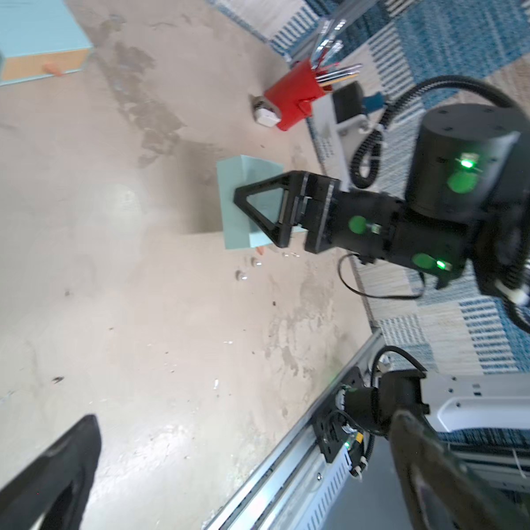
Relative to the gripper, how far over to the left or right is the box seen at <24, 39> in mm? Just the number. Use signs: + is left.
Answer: 181
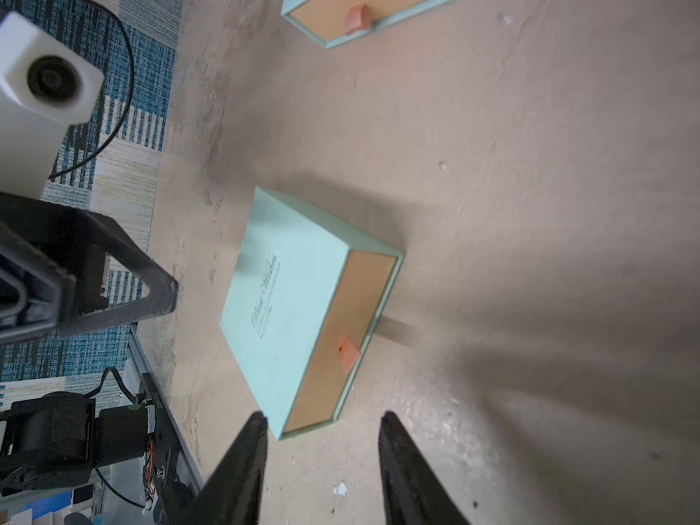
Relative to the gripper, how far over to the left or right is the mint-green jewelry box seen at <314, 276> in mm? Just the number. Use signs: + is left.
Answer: 4
